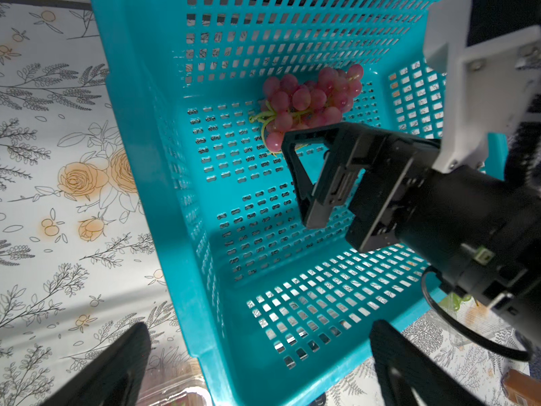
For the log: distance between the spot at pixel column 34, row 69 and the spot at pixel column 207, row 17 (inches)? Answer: 5.7
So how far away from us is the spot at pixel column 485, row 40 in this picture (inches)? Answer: 4.6
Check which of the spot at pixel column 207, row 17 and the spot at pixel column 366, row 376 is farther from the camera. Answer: spot at pixel column 366, row 376
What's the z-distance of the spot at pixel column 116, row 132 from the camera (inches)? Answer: 7.5
